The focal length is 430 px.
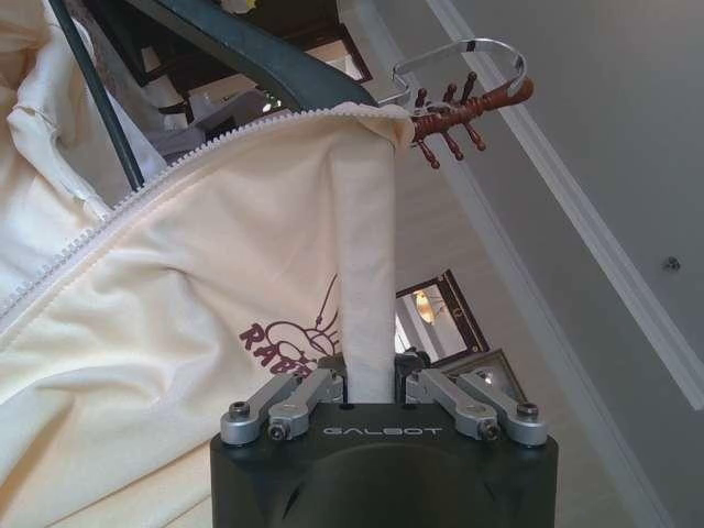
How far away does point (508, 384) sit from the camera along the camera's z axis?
3.279 meters

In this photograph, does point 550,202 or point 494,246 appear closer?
point 550,202

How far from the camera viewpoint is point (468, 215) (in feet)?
13.018

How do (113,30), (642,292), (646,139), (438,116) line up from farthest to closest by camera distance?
(113,30) > (642,292) > (646,139) > (438,116)

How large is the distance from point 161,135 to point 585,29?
8.366 ft

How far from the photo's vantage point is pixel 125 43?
10.340 ft

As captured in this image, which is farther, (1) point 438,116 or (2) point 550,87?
(2) point 550,87

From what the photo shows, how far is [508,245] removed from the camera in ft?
12.449

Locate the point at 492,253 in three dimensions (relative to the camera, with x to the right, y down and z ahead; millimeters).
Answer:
(1280, -117, 3808)

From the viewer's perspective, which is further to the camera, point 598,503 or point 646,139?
point 598,503

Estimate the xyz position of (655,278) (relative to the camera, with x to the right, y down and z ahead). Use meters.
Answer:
(1.770, 0.070, 2.459)

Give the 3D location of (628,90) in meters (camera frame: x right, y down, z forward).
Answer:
(1.429, -0.895, 2.170)

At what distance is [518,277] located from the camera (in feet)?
12.160

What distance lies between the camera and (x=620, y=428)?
123.00 inches

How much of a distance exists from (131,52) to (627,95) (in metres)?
3.301

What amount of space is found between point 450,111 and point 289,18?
3.931 m

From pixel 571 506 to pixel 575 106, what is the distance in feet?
8.944

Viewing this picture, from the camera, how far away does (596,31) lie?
2226mm

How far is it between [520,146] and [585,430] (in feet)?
7.122

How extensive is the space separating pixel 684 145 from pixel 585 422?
216.2 cm

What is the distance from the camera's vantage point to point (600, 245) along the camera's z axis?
271.4cm

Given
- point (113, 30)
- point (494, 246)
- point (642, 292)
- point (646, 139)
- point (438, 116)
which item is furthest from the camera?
point (494, 246)

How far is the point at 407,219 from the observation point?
12.989ft
